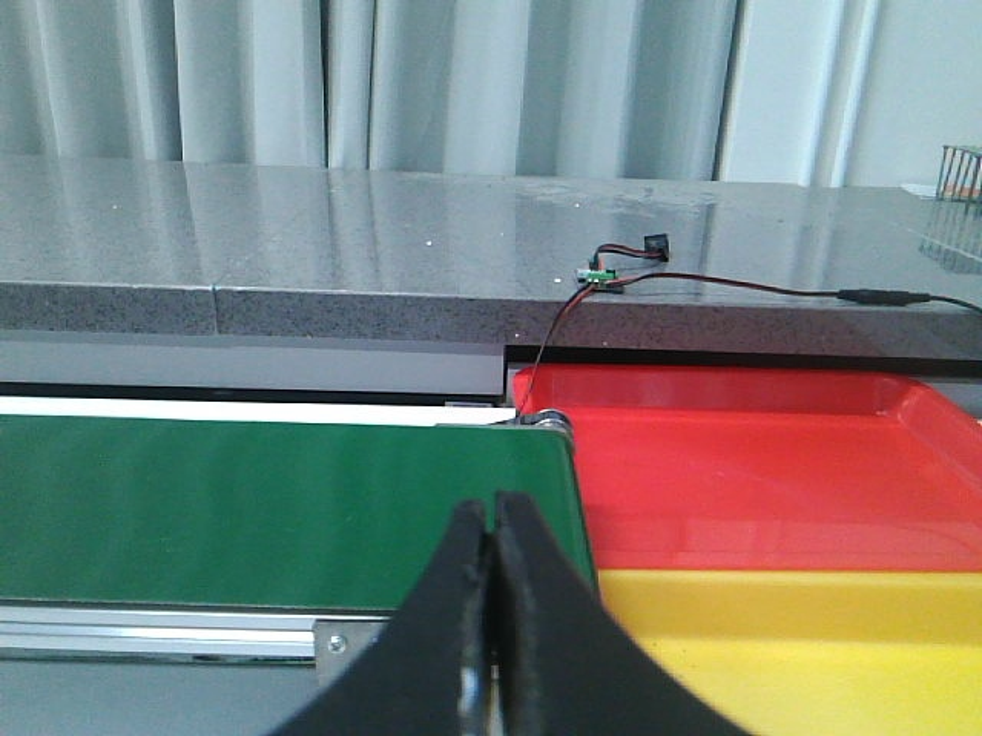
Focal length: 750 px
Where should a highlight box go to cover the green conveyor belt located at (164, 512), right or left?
Left.
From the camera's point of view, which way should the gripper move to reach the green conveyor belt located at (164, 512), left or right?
Left.
